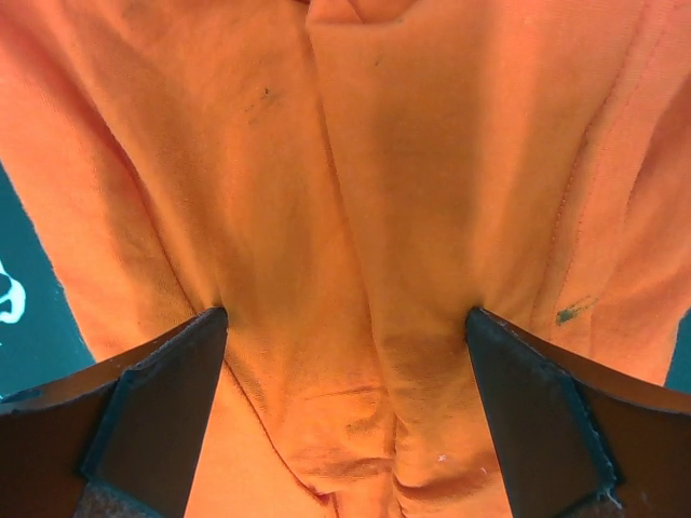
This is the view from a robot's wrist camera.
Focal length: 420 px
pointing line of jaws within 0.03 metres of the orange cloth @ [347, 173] No
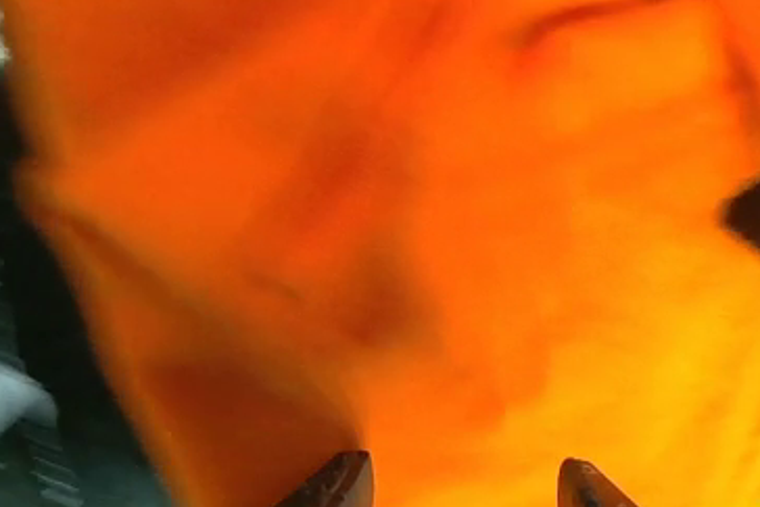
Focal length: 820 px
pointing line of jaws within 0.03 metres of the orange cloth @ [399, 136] No
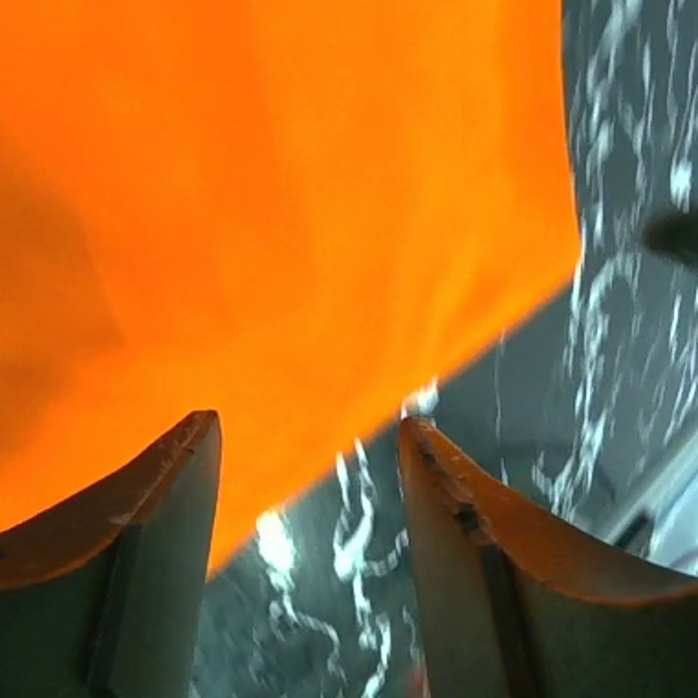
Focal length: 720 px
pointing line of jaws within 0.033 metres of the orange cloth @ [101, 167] No
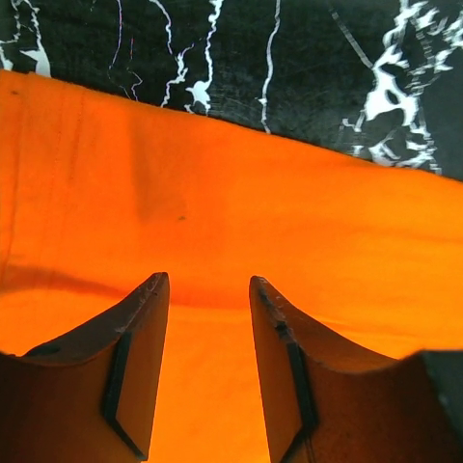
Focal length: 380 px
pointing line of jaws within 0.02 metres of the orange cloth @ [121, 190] No
